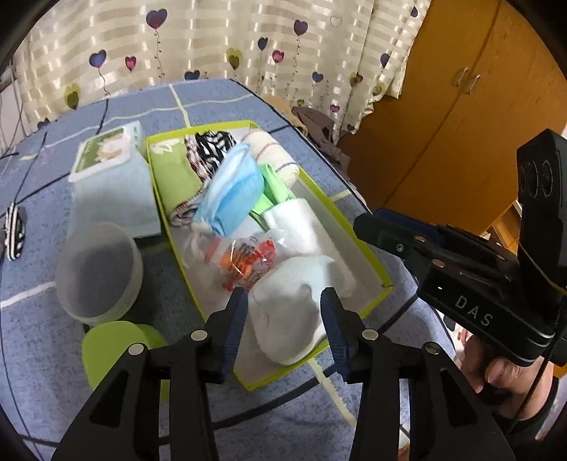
| closer one (the white glove seen at <290, 316>, the green box seen at <368, 309>) | The white glove |
| distance between the point at <155, 278> and the green box seen at <368, 309> | 17.4 centimetres |
| the point at <431, 310> distance to camera | 19.1 centimetres |
